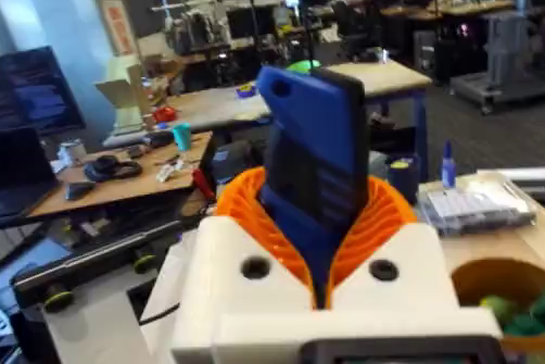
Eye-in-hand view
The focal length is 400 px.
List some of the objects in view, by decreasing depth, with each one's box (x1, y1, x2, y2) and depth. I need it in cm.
- black monitor: [227, 5, 276, 39]; 497.0 cm
- black headphones: [84, 155, 142, 183]; 163.0 cm

